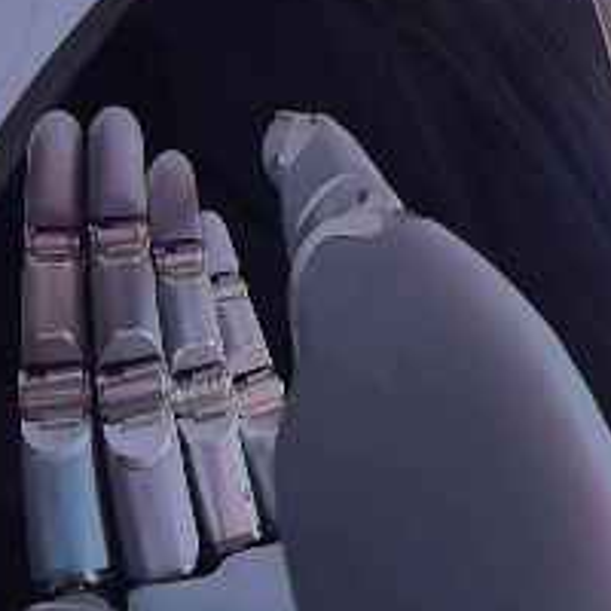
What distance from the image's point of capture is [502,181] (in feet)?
3.251

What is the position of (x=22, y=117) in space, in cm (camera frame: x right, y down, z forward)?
(-21.9, -11.3, 26.3)

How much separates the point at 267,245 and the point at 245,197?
0.066 metres

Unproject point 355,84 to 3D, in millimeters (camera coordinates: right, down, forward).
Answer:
(98, -356, 774)

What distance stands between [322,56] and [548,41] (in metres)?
1.444

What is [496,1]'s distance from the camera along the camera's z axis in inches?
51.85

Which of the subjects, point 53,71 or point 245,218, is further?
point 245,218

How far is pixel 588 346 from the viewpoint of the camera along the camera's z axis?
1056 mm

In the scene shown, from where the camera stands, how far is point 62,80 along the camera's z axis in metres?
0.296

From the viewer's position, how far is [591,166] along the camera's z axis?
1407 millimetres

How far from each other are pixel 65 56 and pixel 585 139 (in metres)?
1.862

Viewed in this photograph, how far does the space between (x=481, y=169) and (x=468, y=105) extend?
0.165 m

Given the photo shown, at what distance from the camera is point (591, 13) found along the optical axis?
2265 millimetres

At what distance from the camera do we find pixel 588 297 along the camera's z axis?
1124 mm

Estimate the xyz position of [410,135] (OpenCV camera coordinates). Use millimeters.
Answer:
(222, -290, 826)

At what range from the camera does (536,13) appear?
1.554m

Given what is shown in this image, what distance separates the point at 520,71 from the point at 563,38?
2.672ft

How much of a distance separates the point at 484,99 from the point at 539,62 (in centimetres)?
62.4

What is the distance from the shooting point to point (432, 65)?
0.947 meters
